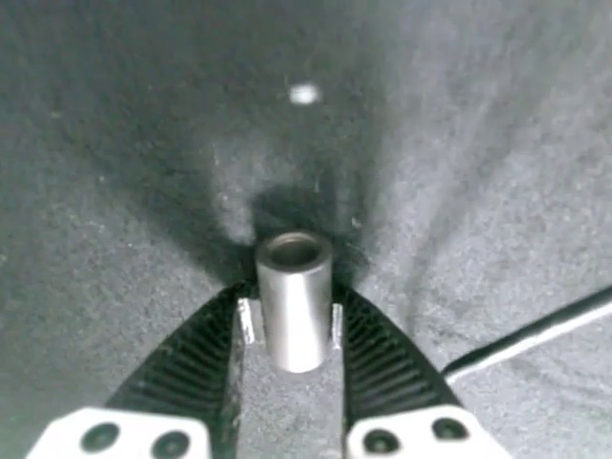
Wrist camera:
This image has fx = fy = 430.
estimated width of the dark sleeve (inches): 0.8
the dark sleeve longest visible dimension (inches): 1.6
